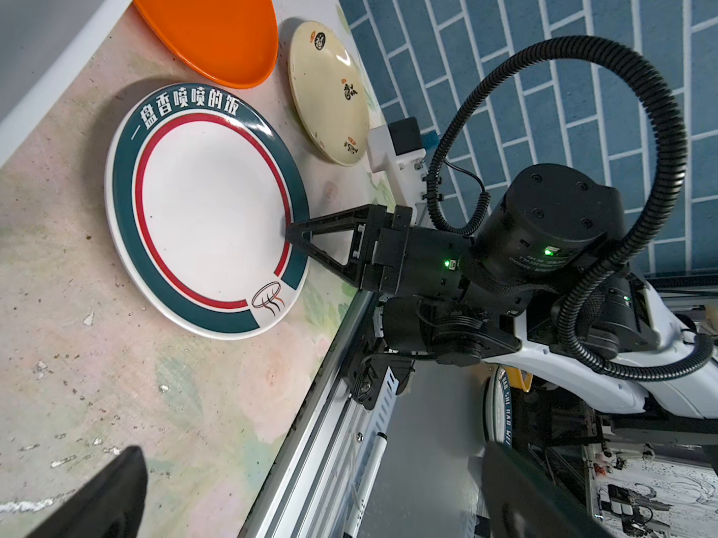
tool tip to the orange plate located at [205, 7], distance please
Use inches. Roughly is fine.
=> My estimate: 13 in.
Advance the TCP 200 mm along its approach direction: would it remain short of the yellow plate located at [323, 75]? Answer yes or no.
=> Yes
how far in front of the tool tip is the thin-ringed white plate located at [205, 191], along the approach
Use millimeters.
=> 194 mm.
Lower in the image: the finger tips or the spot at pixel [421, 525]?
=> The spot at pixel [421, 525] is lower in the image.
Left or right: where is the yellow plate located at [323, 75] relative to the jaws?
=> Hmm, right.
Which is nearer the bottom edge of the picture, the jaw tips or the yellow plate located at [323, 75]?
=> The jaw tips are nearer the bottom of the picture than the yellow plate located at [323, 75].
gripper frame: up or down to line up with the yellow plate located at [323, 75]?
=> Move up.
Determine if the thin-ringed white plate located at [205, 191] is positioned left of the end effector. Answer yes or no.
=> Yes
